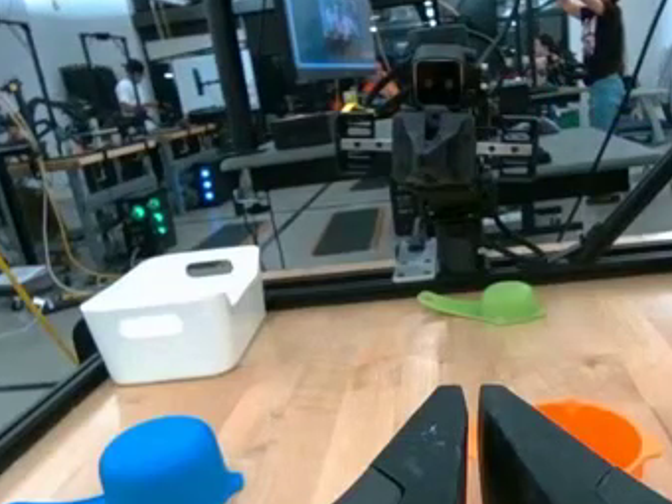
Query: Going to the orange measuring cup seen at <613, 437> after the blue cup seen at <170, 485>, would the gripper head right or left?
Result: right
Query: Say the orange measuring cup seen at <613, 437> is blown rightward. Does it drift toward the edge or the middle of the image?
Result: the edge
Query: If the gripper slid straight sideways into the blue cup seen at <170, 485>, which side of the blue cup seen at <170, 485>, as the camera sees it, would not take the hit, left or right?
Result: left
